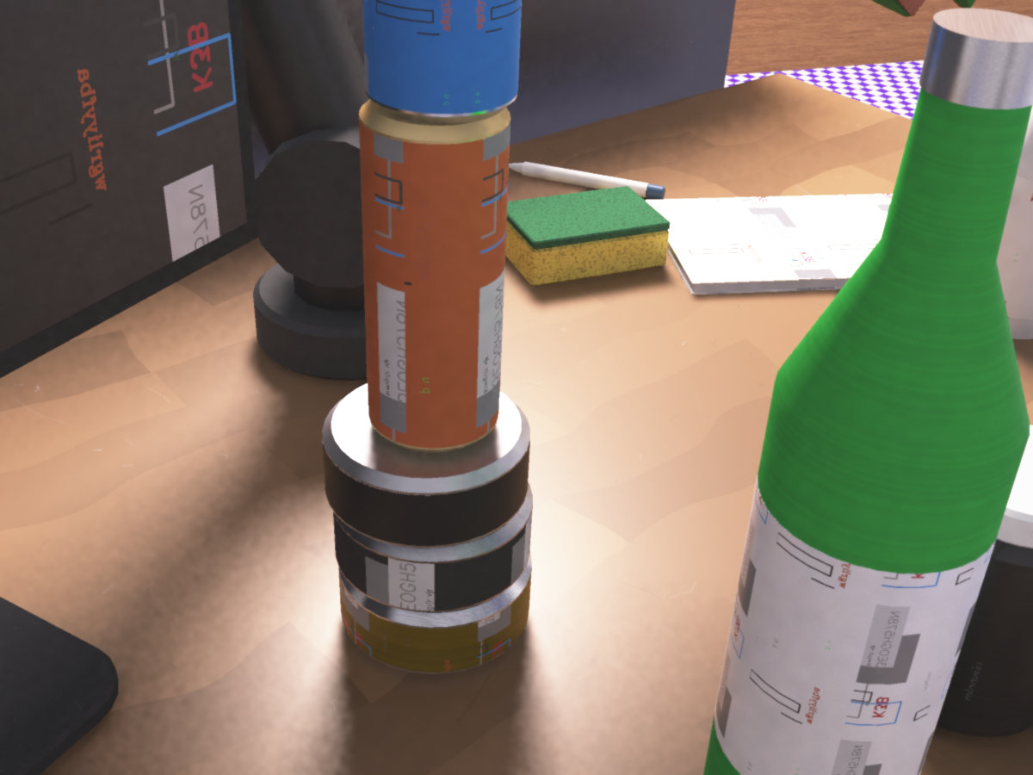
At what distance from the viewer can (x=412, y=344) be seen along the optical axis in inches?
17.68

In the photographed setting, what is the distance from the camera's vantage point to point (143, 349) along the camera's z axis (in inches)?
29.01

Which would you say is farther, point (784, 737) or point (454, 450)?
point (454, 450)

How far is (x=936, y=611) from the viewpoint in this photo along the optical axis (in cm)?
37.2

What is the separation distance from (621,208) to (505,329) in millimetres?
144

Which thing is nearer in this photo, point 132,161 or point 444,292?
point 444,292

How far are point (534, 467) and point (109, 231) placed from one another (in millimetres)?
249

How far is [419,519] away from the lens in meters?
0.47

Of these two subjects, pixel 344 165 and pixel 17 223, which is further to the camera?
pixel 344 165

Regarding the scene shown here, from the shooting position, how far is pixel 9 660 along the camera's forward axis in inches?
19.91

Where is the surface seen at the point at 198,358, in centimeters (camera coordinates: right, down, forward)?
(-19.0, -1.7, 73.0)

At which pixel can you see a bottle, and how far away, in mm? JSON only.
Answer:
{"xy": [889, 449], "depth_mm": 342}

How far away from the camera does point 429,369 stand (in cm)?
45.4

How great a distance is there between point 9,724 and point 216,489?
173mm

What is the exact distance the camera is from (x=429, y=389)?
0.46m

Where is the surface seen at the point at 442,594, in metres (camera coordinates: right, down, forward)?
(-0.030, 0.084, 0.494)

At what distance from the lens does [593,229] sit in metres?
0.82

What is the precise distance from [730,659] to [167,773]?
22.2 cm

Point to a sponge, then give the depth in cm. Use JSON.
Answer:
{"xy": [584, 235], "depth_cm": 81.7}
